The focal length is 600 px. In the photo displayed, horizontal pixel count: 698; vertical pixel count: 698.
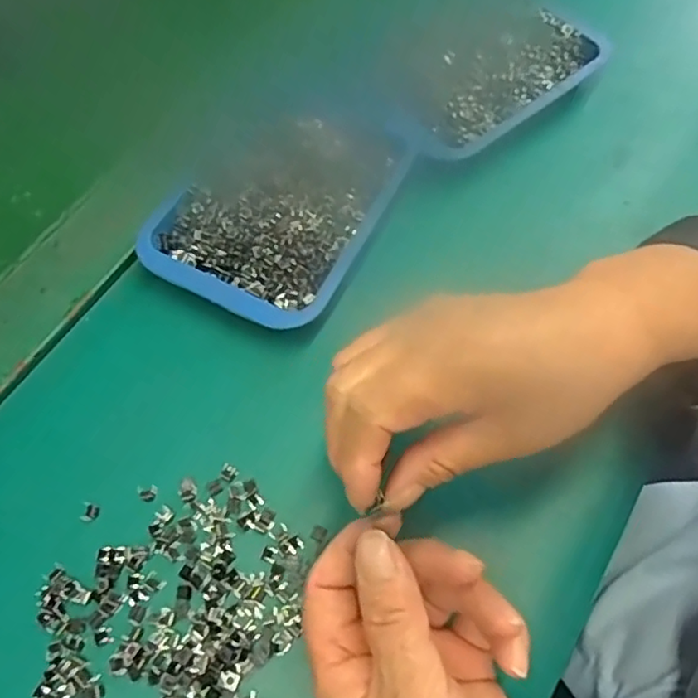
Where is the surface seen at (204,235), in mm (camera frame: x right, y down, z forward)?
(-82, -64, 340)

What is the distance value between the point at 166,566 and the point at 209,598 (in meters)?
0.027

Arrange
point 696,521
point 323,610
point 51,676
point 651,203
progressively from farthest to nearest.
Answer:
point 696,521 > point 651,203 > point 51,676 > point 323,610

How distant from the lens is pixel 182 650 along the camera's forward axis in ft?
0.857

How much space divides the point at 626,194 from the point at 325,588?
0.966 ft

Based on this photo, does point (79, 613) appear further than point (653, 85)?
No

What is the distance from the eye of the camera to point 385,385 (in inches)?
8.11

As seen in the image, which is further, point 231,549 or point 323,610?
point 231,549

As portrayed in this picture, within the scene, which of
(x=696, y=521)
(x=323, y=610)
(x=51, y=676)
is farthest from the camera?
(x=696, y=521)

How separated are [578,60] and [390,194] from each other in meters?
0.161

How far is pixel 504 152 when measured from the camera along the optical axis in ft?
1.222

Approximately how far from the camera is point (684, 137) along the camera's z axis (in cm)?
39.0

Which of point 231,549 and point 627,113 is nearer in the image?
point 231,549

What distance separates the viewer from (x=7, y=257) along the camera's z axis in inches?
14.58

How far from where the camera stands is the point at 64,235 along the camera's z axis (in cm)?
36.3

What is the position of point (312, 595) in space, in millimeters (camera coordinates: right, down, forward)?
(-14, 95, 232)

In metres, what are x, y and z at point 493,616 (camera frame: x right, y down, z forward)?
(0.053, 0.098, 0.221)

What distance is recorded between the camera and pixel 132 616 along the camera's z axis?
272 mm

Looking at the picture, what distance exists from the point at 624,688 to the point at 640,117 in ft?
1.160

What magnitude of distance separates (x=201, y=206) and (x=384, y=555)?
0.227 m

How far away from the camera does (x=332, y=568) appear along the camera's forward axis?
9.30 inches

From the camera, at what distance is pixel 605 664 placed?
0.373 meters

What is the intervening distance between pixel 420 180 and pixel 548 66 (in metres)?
0.118
